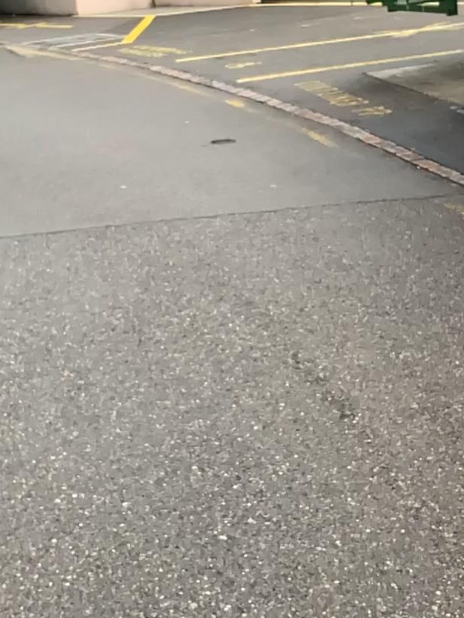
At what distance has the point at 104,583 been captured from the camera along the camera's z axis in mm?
2901

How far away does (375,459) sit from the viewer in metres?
3.48

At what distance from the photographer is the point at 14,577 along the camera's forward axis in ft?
9.64

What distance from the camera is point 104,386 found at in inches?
161

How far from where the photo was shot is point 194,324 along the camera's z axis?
4617 mm

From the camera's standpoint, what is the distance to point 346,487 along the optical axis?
3321mm

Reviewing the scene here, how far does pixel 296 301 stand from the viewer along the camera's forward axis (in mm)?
4810
